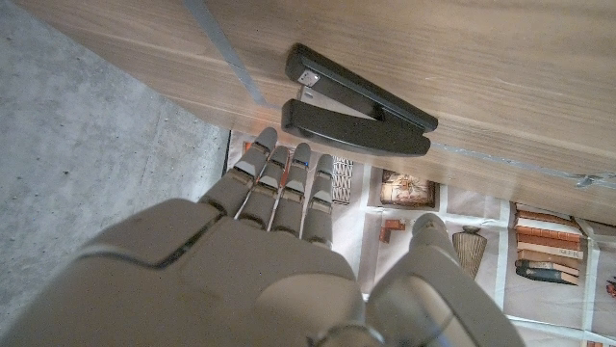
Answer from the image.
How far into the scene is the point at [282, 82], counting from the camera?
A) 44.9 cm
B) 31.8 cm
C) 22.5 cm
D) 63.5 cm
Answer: C)
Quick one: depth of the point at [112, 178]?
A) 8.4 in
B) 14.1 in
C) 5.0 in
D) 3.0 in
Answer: B)
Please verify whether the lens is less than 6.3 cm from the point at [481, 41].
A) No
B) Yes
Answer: A)
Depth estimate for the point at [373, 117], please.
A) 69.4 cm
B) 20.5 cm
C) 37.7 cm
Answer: B)
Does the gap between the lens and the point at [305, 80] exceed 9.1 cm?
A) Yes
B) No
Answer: A)
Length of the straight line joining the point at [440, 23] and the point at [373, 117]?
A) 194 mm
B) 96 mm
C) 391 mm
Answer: B)
